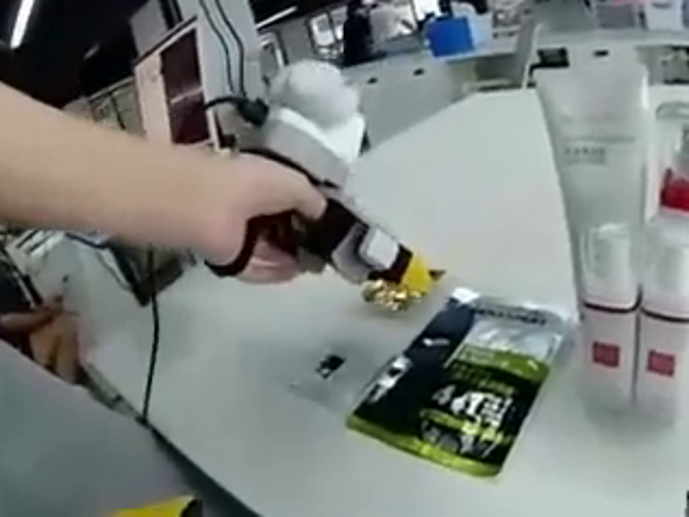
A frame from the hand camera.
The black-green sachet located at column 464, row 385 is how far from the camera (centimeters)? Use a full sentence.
The image puts the black-green sachet located at column 464, row 385 at a depth of 29.1 cm.

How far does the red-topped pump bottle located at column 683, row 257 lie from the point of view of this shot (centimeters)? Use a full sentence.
The depth of the red-topped pump bottle located at column 683, row 257 is 16.0 cm.

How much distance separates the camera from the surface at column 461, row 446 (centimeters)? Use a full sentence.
The estimated depth of the surface at column 461, row 446 from the camera is 24.9 cm.

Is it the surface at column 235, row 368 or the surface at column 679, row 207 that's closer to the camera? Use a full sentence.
Of the surface at column 235, row 368 and the surface at column 679, row 207, the one in front from the camera's view is the surface at column 679, row 207.

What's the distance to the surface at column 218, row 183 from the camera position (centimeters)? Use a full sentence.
The surface at column 218, row 183 appears at a camera distance of 25.3 cm.

